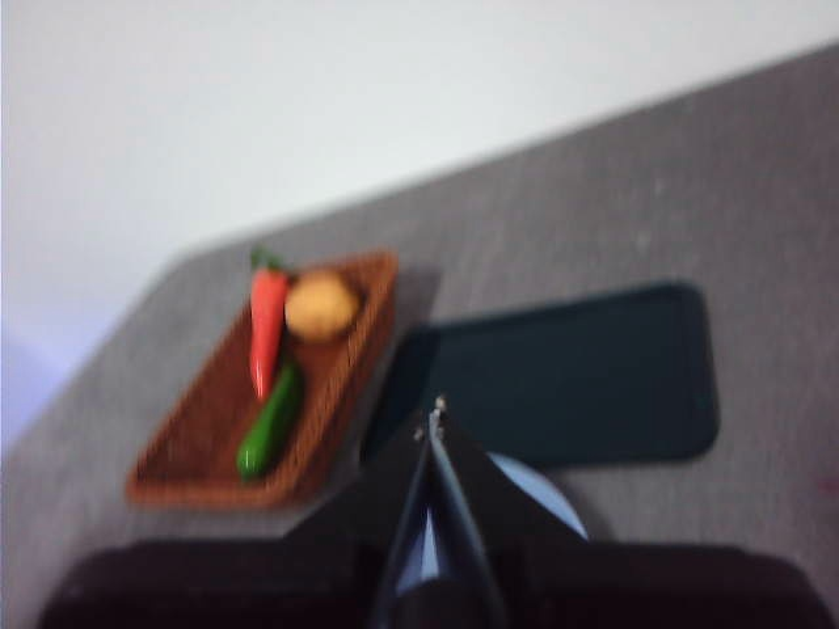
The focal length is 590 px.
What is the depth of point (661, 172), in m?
0.580
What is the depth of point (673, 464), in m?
0.364
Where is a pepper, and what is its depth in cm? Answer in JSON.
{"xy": [264, 442], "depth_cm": 50.3}
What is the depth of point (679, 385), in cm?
39.7
